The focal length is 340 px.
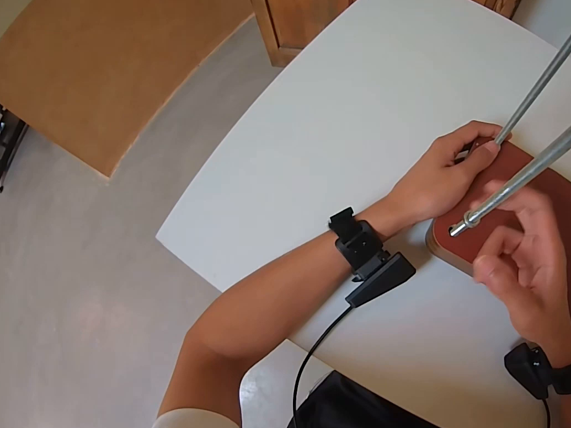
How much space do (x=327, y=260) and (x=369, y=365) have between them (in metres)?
0.121

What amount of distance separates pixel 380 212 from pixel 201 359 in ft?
0.680

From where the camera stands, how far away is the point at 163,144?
4.677ft

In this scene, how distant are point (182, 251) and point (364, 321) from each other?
22.7 centimetres

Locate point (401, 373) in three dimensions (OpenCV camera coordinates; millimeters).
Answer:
(115, 167, 310)

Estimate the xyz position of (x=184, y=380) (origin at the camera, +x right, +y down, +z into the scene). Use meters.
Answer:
(-0.094, 0.139, 0.261)

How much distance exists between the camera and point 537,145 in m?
0.338

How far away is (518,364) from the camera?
0.249 meters

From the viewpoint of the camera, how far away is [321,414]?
0.479 m

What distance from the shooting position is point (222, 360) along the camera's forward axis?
0.938ft

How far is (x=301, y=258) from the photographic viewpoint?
30.8cm

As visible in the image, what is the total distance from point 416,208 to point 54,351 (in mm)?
1659

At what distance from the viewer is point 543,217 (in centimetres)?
19.7

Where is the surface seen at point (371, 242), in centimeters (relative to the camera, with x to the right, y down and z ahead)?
(7.6, 2.5, 29.2)

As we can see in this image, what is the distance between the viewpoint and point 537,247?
208 millimetres

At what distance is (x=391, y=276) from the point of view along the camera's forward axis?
0.309 m
